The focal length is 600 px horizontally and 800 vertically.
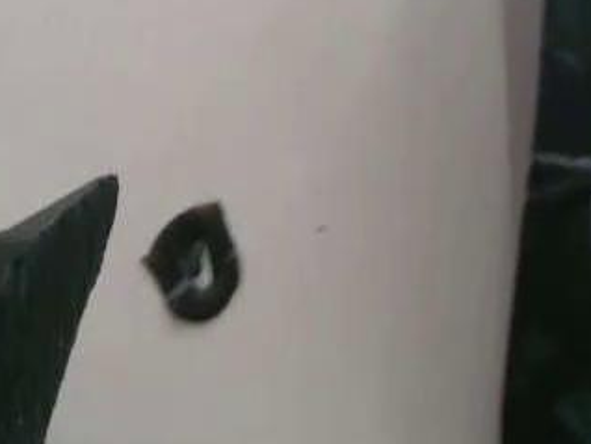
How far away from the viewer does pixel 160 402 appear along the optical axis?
0.457 meters

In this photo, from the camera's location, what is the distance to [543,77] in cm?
34.3

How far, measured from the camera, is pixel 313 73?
43.1cm

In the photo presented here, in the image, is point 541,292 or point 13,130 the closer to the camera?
point 541,292

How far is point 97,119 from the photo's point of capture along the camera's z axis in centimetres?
44.0

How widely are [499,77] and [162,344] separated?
28.5 centimetres

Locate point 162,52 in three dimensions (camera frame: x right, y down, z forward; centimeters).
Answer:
(-9.6, -9.2, 43.4)

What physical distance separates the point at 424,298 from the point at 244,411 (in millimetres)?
148

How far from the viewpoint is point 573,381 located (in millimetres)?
365

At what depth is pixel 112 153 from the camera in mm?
443

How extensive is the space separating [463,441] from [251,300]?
17.5cm

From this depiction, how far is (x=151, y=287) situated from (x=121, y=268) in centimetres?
2.4

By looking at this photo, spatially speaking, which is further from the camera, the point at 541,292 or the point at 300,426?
the point at 300,426

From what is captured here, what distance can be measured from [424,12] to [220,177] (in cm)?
17.1

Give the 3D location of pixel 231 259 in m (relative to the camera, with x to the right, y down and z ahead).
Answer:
(-0.047, 0.020, 0.446)

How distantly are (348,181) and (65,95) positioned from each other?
0.211 m

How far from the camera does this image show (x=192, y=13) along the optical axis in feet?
1.412

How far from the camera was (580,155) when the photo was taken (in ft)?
1.138

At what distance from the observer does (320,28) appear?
0.428 metres

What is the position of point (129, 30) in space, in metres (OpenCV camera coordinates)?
(-0.120, -0.104, 0.434)
